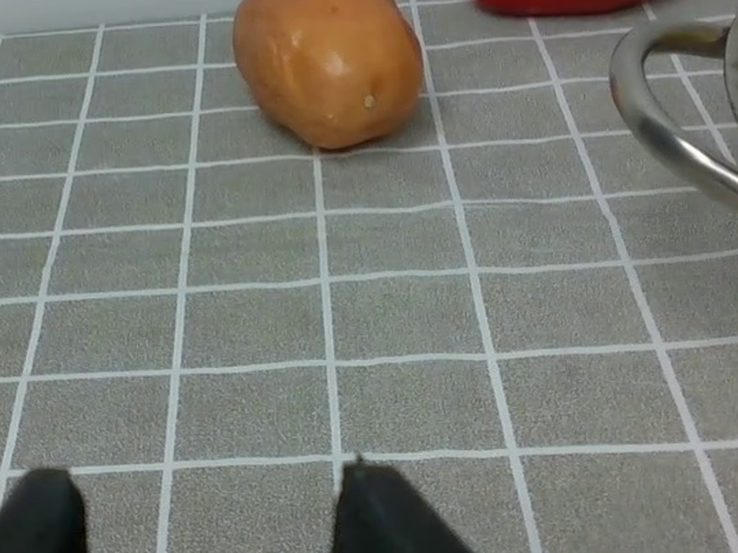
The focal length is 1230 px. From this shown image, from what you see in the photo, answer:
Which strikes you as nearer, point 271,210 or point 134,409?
point 134,409

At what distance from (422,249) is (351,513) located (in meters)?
0.295

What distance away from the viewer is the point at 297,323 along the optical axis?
14.66 inches

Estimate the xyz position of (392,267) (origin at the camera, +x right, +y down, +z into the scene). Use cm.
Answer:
(0.7, -0.3, 39.3)

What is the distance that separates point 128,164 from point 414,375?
15.1cm

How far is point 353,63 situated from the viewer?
1.375 ft

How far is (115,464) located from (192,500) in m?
0.026

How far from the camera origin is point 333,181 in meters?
0.431

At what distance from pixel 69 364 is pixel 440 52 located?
0.216 metres

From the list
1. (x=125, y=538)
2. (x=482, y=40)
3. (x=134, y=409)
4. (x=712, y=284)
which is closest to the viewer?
(x=125, y=538)

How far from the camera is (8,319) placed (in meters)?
0.375

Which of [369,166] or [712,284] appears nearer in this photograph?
[712,284]

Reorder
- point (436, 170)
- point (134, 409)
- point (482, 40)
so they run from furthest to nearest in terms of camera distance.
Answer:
point (482, 40), point (436, 170), point (134, 409)

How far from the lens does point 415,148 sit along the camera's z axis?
0.447 metres

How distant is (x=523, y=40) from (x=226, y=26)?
0.406 feet

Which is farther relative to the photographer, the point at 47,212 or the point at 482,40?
the point at 482,40

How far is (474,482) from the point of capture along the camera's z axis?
0.323 metres

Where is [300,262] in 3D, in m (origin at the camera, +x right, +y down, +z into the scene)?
(-0.022, -0.005, 0.396)

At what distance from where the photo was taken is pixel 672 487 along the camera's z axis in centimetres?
32.3

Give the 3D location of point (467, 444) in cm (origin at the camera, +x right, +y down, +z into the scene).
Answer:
(2.5, 4.4, 33.4)

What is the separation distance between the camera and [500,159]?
439 millimetres

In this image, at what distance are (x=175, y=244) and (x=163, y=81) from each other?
0.112m

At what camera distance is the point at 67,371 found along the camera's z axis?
35.7 cm
